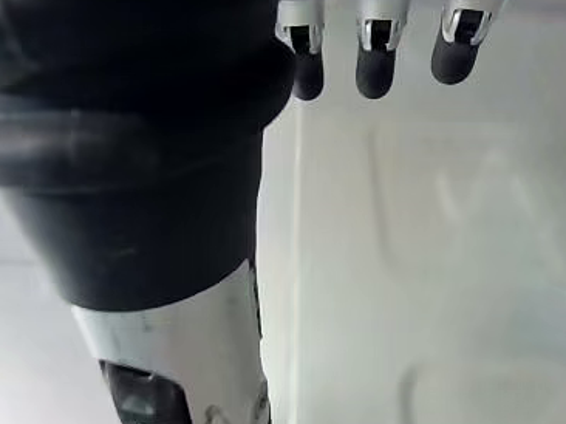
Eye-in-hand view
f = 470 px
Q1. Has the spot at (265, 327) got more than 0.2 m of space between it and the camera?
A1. Yep.

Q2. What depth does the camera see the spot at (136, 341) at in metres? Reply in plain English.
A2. Its depth is about 0.065 m.

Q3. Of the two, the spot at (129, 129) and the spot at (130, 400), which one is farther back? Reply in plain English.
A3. The spot at (130, 400) is further away.

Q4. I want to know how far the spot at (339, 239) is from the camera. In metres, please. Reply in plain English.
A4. The camera is 0.353 m from the spot at (339, 239).

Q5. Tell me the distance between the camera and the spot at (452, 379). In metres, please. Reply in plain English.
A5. I'd estimate 0.289 m.

